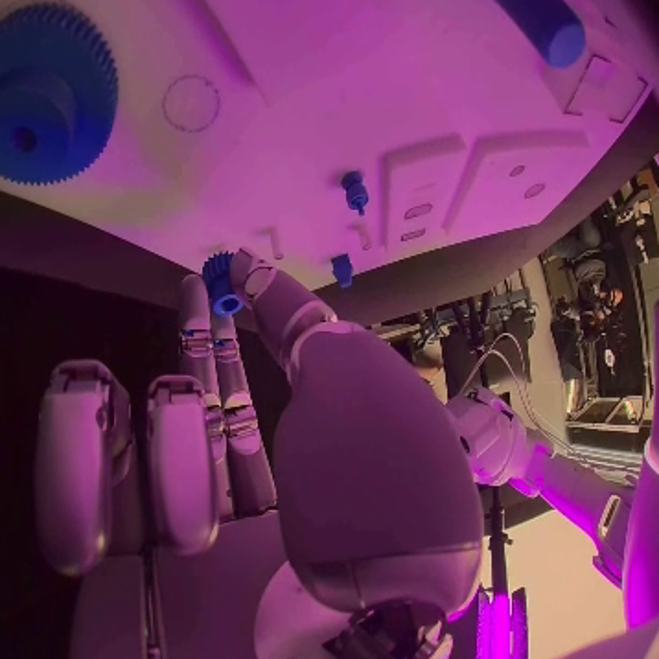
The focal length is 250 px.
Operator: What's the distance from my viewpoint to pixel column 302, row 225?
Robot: About 7.4 inches.
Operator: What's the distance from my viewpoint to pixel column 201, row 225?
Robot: About 5.8 inches.
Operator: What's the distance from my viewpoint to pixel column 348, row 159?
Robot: About 5.4 inches.
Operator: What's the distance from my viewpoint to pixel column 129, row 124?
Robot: About 2.7 inches.
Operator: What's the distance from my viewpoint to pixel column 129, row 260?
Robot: About 5.7 inches.
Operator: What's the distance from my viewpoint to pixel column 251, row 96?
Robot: About 3.4 inches.
